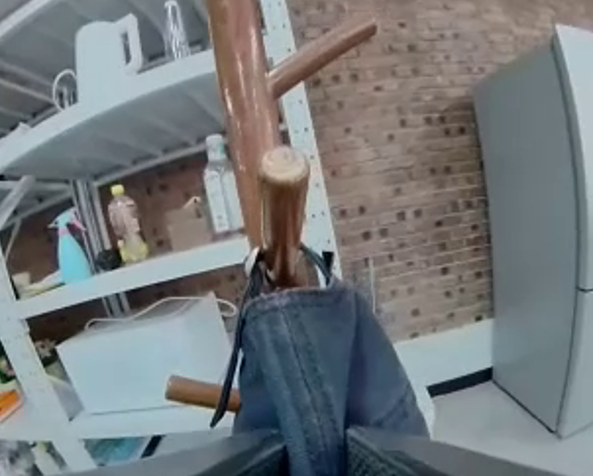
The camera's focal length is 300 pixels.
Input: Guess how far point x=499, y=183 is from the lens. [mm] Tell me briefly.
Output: In this image, the depth of point x=499, y=183 is roughly 1090 mm.
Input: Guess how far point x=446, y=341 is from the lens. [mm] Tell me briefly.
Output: In this image, the depth of point x=446, y=341 is roughly 1319 mm.
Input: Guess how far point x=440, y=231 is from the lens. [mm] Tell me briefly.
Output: In this image, the depth of point x=440, y=231 is roughly 1288 mm.
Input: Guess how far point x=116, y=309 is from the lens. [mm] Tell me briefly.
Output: In this image, the depth of point x=116, y=309 is roughly 1255 mm.
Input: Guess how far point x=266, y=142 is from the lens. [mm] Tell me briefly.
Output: In this image, the depth of point x=266, y=142 is roughly 174 mm.
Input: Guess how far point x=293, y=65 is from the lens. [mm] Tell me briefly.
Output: In this image, the depth of point x=293, y=65 is roughly 178 mm.
